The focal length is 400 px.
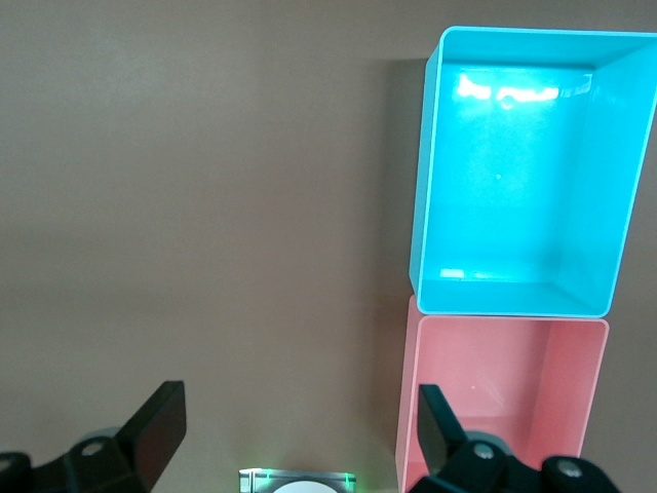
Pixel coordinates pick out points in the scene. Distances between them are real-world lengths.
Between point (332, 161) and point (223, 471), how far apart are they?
0.543 metres

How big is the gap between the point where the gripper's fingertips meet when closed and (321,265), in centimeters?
41.0

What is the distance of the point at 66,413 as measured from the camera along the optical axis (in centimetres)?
63.4

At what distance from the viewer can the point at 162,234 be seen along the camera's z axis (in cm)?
55.9

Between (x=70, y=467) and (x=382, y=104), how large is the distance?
500 mm

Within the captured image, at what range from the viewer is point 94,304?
1.920 ft

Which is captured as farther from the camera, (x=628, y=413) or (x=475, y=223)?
(x=628, y=413)

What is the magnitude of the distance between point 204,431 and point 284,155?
0.462 meters

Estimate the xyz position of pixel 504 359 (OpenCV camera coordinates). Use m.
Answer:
(0.267, 0.172, 0.608)

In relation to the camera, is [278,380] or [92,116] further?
[278,380]

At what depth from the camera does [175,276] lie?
575 mm

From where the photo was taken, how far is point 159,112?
1.694 ft

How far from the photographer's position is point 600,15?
0.490 m

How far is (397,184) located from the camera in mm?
542

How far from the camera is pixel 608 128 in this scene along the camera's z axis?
1.576 ft

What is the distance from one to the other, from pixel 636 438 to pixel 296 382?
569 mm

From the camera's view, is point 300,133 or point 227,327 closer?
point 300,133

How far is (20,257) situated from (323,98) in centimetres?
48.7

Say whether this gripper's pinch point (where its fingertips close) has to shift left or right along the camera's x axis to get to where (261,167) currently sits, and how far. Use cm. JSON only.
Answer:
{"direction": "left", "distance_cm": 8.3}

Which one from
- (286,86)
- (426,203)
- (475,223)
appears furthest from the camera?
(475,223)

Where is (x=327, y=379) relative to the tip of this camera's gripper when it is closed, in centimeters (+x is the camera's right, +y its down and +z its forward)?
(0.6, 14.6, 45.7)

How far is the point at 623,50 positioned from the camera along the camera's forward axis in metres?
0.439

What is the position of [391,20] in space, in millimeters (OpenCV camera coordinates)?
(75, -283, 490)

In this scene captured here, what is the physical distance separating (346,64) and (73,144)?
0.377 metres

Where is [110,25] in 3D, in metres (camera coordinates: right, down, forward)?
(-0.275, -0.277, 0.489)

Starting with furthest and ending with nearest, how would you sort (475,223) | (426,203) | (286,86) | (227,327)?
1. (227,327)
2. (475,223)
3. (286,86)
4. (426,203)

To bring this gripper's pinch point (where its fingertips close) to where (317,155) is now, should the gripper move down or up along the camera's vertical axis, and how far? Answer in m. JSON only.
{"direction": "up", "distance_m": 0.183}
